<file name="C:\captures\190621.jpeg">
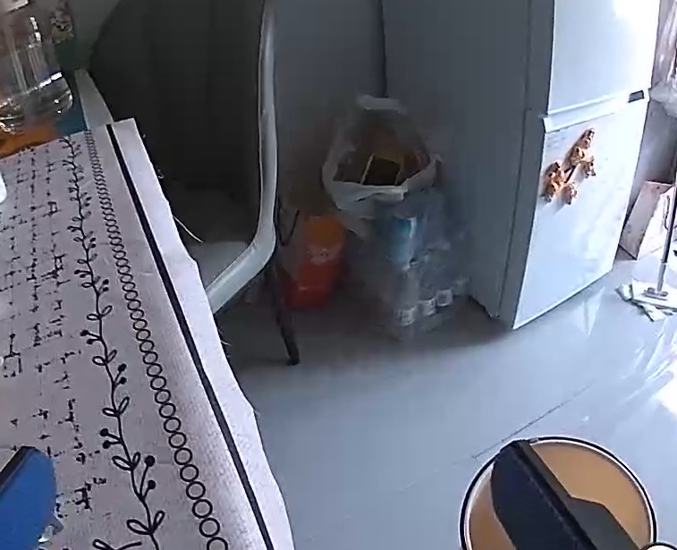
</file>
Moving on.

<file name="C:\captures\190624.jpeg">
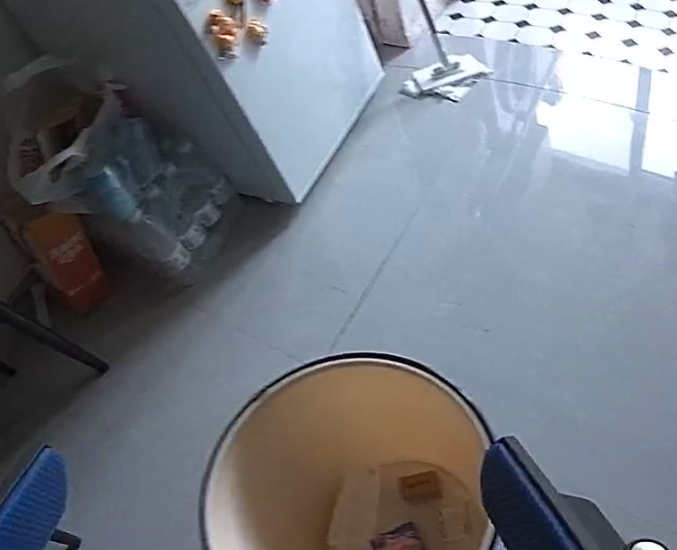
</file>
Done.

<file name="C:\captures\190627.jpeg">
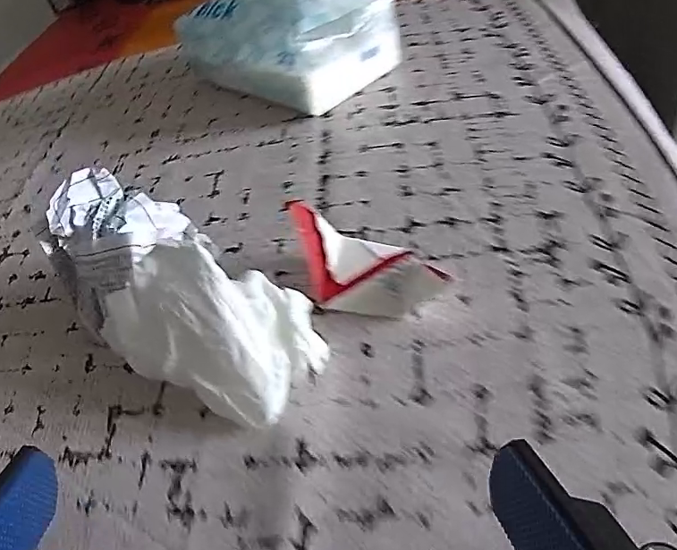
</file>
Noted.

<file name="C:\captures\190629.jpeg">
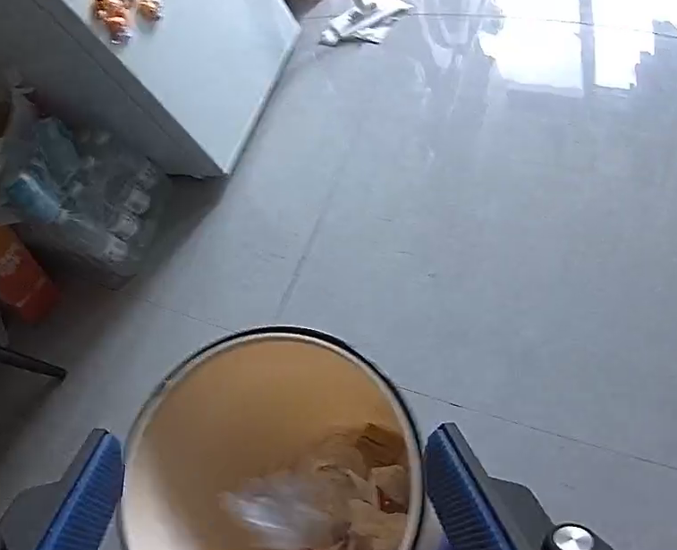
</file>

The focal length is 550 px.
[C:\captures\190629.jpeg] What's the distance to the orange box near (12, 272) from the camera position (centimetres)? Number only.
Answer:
102.9
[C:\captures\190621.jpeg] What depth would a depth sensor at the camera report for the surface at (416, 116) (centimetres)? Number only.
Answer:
134.8
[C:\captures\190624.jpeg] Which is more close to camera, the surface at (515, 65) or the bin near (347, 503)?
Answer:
bin near (347, 503)
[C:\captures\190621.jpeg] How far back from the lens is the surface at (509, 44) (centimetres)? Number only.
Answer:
98.3
